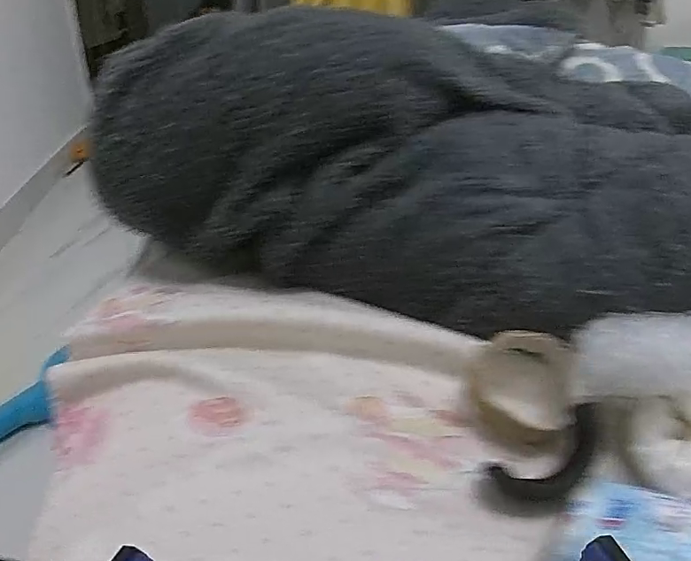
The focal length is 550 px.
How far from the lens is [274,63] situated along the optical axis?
9.93 inches

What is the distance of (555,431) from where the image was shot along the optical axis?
202 millimetres

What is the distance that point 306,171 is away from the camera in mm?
267

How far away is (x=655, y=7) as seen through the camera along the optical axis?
60.26 inches

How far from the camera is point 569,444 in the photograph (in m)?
0.20

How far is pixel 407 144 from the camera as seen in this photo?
0.27m

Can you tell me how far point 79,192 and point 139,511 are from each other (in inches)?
68.34

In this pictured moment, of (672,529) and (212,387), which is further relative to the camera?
(212,387)

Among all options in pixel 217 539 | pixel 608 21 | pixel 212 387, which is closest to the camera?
pixel 217 539

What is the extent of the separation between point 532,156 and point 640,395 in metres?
0.15

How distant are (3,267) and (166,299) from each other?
1.35 metres

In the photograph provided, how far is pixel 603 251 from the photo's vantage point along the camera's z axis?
232 mm

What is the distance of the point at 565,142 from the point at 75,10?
91.06 inches

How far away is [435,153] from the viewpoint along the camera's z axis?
0.27 m

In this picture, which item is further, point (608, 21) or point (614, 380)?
point (608, 21)

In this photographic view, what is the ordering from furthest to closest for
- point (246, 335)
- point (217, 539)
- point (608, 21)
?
point (608, 21) → point (246, 335) → point (217, 539)

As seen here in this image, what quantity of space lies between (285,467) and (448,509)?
0.06 metres

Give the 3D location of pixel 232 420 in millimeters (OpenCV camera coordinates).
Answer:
(-47, 57, 216)

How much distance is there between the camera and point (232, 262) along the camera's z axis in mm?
295

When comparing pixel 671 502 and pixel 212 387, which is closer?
pixel 671 502

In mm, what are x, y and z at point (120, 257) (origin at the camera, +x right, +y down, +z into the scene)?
(-547, -73, 1256)

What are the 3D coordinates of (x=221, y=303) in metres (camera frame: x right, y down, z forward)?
(-0.061, 0.010, 0.264)

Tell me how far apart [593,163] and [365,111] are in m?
0.13
